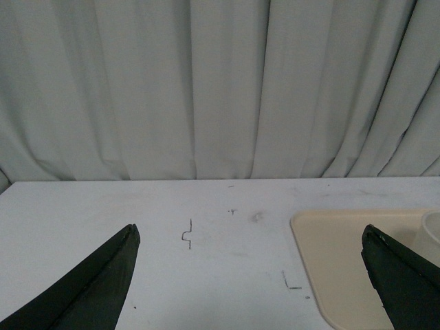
The gripper's remaining advance to be level with the mug at <433, 237> is 16.3cm.
With the gripper as reference, the mug at <433, 237> sits to the right.
The gripper-frame vertical offset from the gripper line to the mug at <433, 237> comes out to 16.4cm down.
